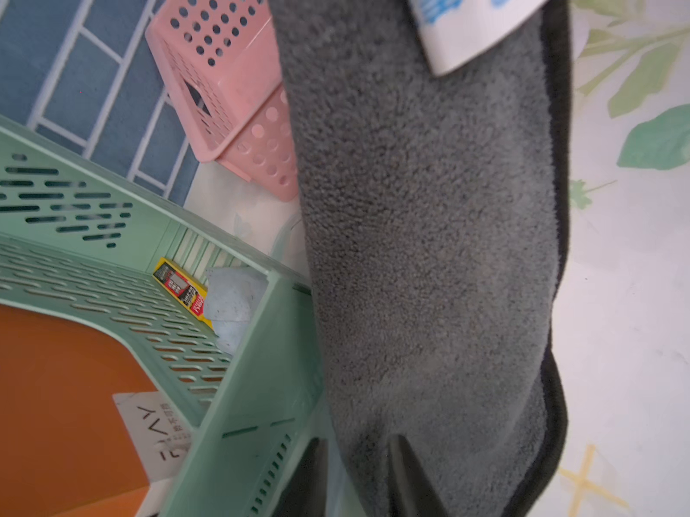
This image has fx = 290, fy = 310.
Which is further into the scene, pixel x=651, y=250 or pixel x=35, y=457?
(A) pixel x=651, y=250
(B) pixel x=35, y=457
A
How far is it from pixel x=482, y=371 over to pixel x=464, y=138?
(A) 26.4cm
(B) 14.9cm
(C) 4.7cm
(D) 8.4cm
D
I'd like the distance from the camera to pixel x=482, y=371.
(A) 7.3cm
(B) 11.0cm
B
